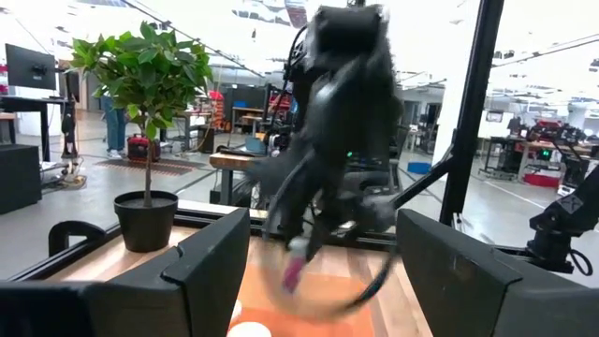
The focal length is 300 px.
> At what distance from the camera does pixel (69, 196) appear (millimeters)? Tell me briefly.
From the lens, pixel (69, 196) is about 3390 millimeters away.
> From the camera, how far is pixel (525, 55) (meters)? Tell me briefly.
The estimated depth of pixel (525, 55) from the camera is 4.793 meters.
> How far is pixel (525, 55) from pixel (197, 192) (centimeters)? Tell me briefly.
Measured in 3D, the distance from pixel (525, 55) to pixel (197, 192) is 539.8 centimeters.
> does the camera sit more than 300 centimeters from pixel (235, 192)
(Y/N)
N.
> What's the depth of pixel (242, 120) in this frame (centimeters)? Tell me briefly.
Pixel (242, 120) is at a depth of 529.3 centimeters.
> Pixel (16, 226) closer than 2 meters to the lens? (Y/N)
N.
